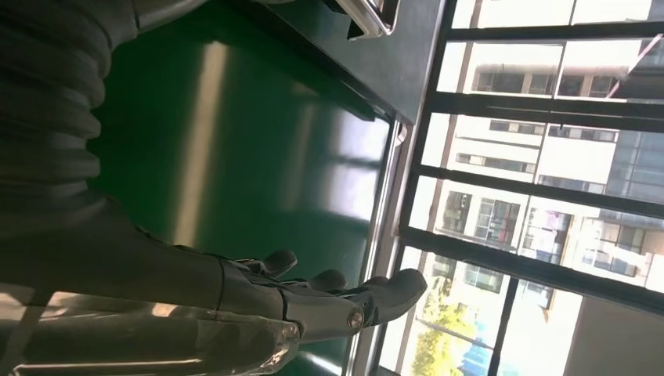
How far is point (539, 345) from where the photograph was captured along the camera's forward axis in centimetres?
263.7

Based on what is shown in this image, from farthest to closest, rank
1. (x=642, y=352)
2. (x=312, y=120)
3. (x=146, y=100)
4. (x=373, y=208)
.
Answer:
1. (x=642, y=352)
2. (x=373, y=208)
3. (x=312, y=120)
4. (x=146, y=100)

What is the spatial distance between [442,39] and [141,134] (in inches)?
131.65

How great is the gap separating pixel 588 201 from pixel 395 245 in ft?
5.117

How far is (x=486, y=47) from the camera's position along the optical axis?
2.953 m

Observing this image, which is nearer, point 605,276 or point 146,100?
point 146,100

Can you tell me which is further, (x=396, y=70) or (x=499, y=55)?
(x=499, y=55)

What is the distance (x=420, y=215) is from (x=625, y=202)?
1.512 m

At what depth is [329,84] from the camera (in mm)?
555

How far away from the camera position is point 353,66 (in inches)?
20.96

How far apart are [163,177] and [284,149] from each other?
195mm

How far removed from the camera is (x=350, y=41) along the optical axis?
1.662 feet

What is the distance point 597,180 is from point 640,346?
121.1 cm

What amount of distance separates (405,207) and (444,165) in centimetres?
51.5

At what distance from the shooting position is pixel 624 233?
2492 millimetres

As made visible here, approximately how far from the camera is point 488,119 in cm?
291.7

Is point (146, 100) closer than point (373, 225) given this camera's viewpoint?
Yes

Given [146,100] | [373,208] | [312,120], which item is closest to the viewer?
[146,100]

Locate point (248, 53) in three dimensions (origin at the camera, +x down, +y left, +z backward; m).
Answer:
(-0.162, 0.096, -0.392)

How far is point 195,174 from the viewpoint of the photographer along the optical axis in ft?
1.193

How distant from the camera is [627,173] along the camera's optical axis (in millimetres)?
2513

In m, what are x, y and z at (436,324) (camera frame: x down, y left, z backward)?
(1.178, -0.941, -2.985)

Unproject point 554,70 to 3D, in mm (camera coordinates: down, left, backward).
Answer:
(-1004, -1841, -2743)
